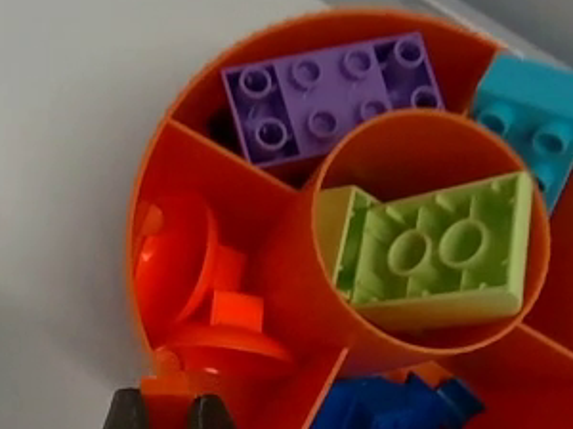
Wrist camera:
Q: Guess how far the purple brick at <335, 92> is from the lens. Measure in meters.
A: 0.228
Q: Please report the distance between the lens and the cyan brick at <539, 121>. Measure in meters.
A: 0.222
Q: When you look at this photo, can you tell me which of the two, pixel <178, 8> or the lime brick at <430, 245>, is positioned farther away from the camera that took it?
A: pixel <178, 8>
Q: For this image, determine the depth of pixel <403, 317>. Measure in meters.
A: 0.207
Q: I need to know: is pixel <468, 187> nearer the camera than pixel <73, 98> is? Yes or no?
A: yes
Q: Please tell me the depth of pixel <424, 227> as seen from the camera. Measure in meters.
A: 0.211
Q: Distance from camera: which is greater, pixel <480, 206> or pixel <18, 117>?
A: pixel <18, 117>
